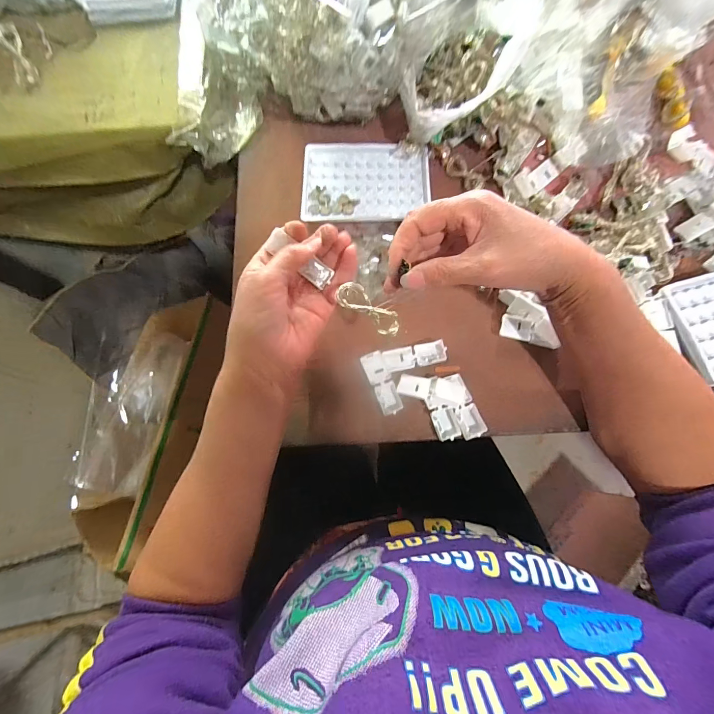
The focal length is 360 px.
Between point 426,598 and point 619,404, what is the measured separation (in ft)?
0.643

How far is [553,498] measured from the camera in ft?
3.133

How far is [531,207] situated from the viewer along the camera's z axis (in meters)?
0.352

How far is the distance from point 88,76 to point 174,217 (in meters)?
0.162

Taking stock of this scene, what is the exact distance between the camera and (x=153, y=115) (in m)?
0.363

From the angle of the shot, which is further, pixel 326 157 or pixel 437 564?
pixel 326 157

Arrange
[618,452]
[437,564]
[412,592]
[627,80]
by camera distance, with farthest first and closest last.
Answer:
[627,80], [618,452], [437,564], [412,592]

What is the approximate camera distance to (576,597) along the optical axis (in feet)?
0.766

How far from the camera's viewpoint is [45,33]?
1.321 feet

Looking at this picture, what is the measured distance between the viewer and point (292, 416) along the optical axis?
0.313 metres

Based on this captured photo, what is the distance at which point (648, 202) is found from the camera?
12.85 inches

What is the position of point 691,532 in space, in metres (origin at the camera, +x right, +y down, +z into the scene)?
(0.220, 0.115, 0.235)

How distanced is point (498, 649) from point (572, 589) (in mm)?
76

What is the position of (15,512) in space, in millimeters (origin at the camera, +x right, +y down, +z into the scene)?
(-587, 266, 613)

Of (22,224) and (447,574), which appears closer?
(447,574)

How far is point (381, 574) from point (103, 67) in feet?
1.845

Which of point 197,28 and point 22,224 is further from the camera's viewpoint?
point 22,224

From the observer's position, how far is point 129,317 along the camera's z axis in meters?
0.769

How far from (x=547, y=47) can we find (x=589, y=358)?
0.306 meters

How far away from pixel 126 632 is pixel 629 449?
1.227 feet

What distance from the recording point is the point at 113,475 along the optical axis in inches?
29.38

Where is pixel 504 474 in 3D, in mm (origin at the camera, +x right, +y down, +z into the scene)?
(204, 163, 494)

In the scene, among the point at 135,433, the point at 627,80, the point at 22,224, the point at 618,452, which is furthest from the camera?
the point at 135,433
